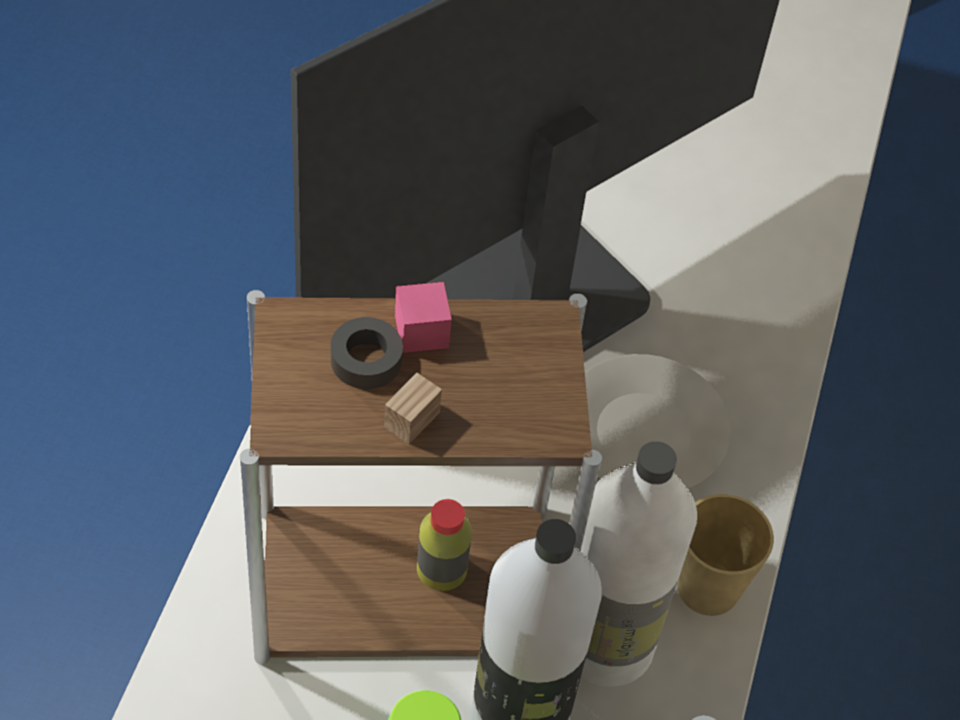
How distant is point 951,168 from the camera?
2.972 meters

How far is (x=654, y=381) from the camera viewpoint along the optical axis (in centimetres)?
179.5

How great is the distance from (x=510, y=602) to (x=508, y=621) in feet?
0.053

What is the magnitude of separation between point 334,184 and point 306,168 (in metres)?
0.046

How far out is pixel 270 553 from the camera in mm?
1645

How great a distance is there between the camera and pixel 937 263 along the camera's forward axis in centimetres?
284.6

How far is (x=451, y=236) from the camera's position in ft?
5.427

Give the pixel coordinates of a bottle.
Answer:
[444,546]

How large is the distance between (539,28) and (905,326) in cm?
141.5

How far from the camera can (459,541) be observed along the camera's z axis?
157.8 cm

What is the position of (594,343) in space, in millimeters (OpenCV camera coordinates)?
(117, -17, 1823)

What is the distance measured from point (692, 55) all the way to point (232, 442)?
1.089m

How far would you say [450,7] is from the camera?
1.407 m

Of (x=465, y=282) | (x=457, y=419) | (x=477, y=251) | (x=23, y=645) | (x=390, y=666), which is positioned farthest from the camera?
(x=23, y=645)

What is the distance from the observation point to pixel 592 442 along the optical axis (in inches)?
68.83

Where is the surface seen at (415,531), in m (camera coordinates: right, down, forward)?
(-0.060, 0.161, 1.669)

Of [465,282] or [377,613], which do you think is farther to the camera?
[465,282]

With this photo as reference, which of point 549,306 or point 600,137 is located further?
point 600,137
